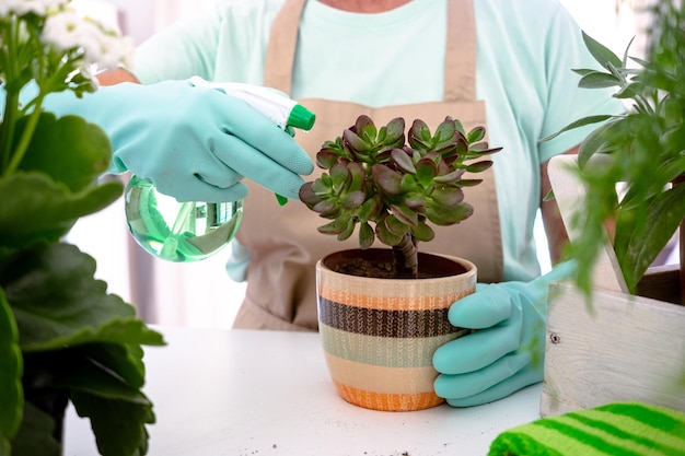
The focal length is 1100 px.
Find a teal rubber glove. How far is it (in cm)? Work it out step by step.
Position in the image: (189, 140)
Edge pixels: (47, 98), (310, 173)
Apparent size = sqrt((310 - 47)^2 + (173 - 98)^2) = 273 px
Physical size ≈ 23.2 cm
Distance from the camera = focal length * physical size / apparent size = 1100 * 23.2 / 273 = 93.5 cm
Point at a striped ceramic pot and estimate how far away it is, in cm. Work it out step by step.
Position in the image: (389, 329)
Edge pixels: (351, 402), (427, 254)
Apparent size = sqrt((427 - 351)^2 + (402 - 254)^2) = 166 px
Physical size ≈ 12.7 cm
Distance from the camera = focal length * physical size / apparent size = 1100 * 12.7 / 166 = 84.2 cm
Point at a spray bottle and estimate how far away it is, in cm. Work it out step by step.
Position in the image: (200, 217)
Edge pixels: (150, 252), (283, 96)
Apparent size = sqrt((283 - 150)^2 + (252 - 96)^2) = 205 px
Physical size ≈ 17.4 cm
Distance from the camera = focal length * physical size / apparent size = 1100 * 17.4 / 205 = 93.4 cm
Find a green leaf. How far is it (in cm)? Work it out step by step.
Position in the image: (68, 151)
Edge pixels: (18, 126), (108, 163)
Apparent size = sqrt((108 - 18)^2 + (163 - 126)^2) = 97 px
Physical size ≈ 5.6 cm
Distance from the camera = focal length * physical size / apparent size = 1100 * 5.6 / 97 = 63.5 cm
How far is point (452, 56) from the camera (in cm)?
124.7
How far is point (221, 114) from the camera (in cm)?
92.4
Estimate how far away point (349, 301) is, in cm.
83.0
